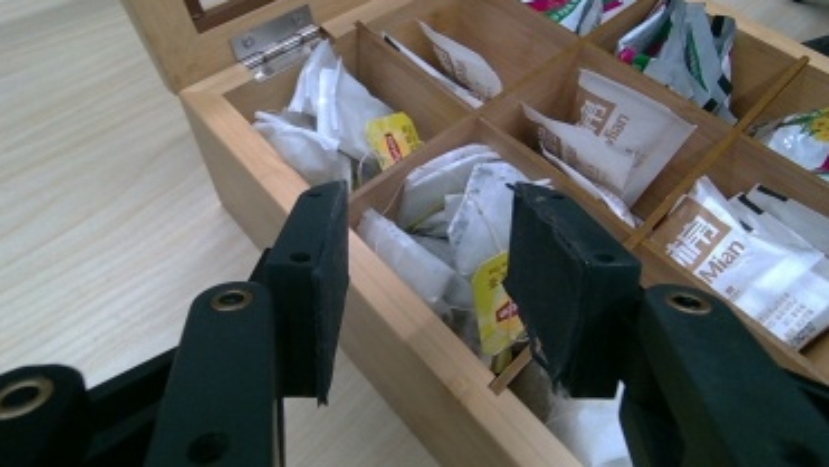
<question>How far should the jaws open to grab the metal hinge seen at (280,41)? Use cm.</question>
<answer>I'd estimate 1.9 cm.</answer>
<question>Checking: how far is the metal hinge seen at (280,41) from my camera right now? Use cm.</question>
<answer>That's 20.3 cm.</answer>
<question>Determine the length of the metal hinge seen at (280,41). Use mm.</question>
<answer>It's about 35 mm long.</answer>
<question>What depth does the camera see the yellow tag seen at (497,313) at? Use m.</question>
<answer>Its depth is about 0.142 m.</answer>
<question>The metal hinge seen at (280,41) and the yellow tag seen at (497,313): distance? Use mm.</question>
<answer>approx 140 mm</answer>
